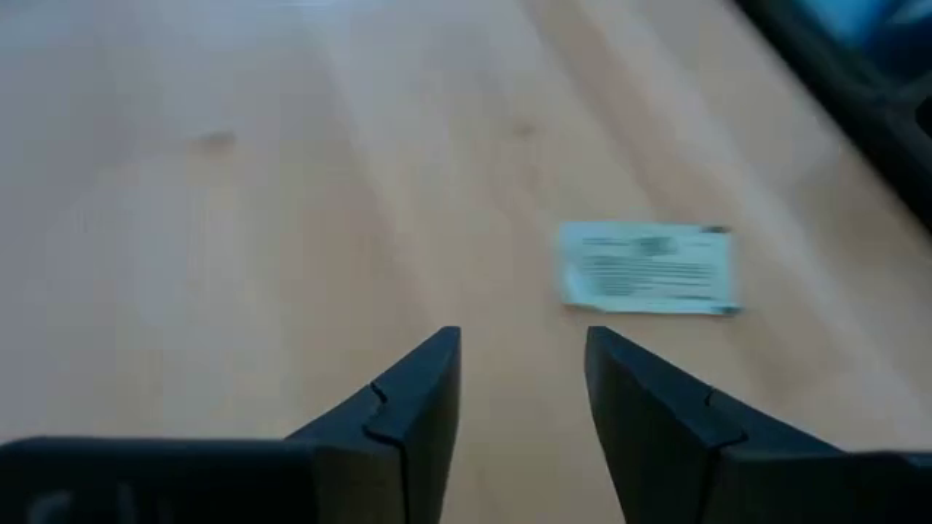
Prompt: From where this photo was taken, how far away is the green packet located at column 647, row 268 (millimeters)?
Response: 173 millimeters from the camera.

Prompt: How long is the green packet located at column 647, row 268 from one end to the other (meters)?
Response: It's 0.065 meters long.

